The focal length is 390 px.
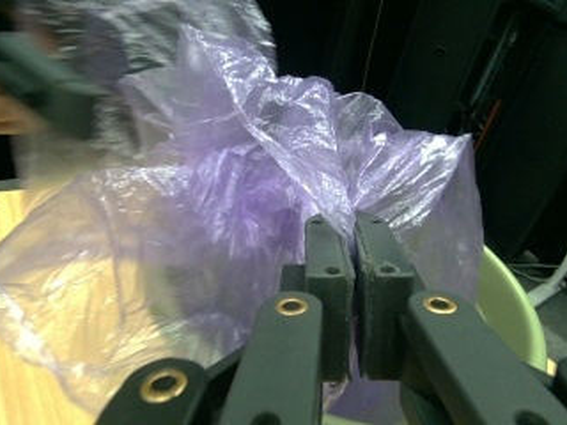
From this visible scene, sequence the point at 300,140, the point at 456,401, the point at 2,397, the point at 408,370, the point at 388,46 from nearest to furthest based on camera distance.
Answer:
the point at 456,401 → the point at 408,370 → the point at 300,140 → the point at 2,397 → the point at 388,46

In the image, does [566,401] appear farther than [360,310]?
No

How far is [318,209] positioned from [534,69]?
1.995 m

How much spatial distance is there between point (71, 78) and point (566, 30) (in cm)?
195.5

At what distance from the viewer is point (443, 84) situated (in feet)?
4.856

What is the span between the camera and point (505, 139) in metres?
1.779

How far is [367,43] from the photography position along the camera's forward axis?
4.762 feet

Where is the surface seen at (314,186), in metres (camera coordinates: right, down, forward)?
(0.010, -0.008, 0.119)

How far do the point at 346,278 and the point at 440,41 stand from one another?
164.1 cm

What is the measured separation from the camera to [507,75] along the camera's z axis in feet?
5.734

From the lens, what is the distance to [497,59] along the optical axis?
5.632ft

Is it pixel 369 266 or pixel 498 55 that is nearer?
pixel 369 266

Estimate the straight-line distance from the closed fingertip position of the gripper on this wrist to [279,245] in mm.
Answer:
32

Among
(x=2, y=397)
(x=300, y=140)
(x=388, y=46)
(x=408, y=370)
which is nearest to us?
(x=408, y=370)

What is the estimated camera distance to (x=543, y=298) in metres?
1.647

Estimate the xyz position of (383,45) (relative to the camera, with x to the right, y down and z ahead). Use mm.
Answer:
(397, -661, 1493)

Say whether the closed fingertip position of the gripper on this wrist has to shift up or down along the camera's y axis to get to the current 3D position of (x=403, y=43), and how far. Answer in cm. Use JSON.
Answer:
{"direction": "up", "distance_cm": 70.0}

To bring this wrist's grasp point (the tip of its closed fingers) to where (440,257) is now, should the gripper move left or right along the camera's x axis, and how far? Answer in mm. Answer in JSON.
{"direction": "right", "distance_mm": 49}

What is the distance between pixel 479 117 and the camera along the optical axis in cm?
188.9

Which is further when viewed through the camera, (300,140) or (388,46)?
(388,46)

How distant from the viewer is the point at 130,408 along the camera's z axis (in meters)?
0.052

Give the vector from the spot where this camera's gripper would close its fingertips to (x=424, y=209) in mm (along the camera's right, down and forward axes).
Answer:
(37, -8, 31)

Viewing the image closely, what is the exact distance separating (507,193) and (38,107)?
6.414 ft

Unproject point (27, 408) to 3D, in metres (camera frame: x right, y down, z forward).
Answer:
(-0.192, 0.147, 0.301)

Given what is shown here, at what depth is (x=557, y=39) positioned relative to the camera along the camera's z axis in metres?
1.530

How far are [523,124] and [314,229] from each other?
6.392 ft

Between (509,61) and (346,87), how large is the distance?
85.6cm
